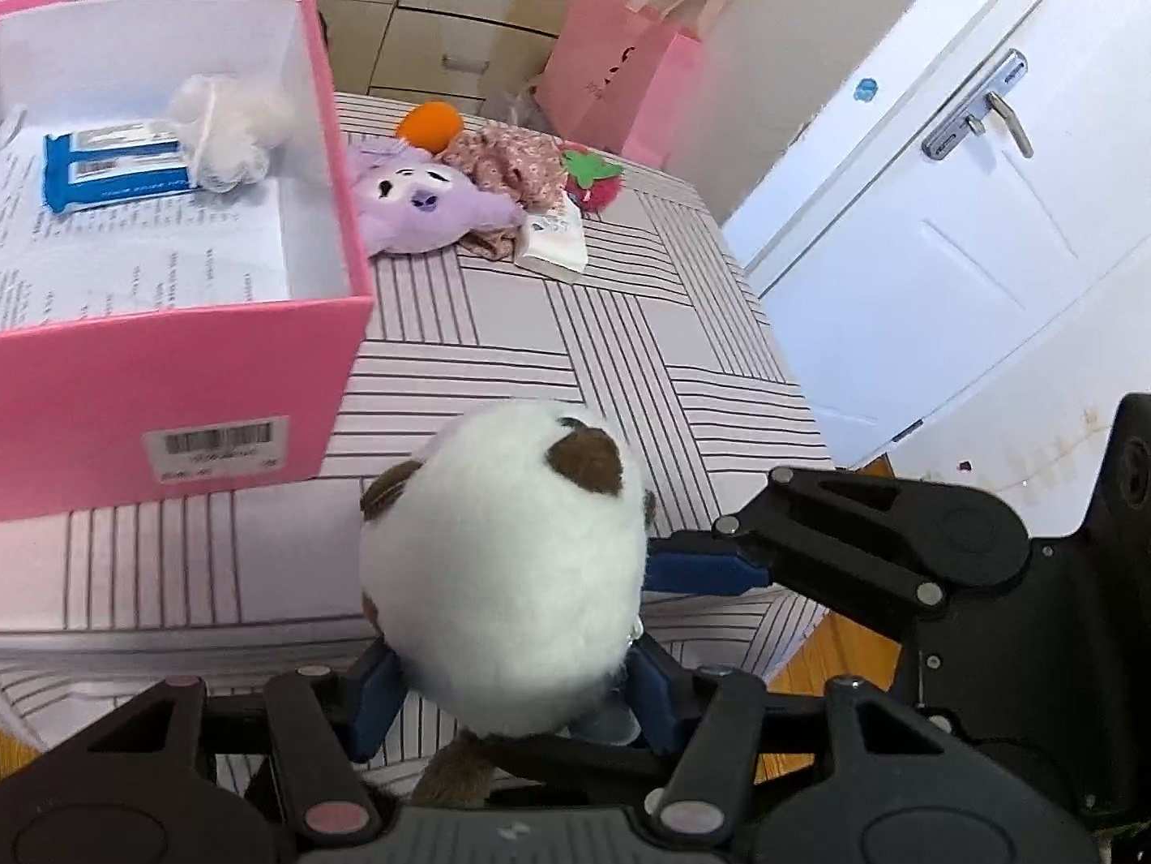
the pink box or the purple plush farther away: The purple plush.
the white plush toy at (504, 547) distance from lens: 11.9 cm.
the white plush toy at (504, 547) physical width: 6.4 cm.
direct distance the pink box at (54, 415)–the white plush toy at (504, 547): 13.9 cm.
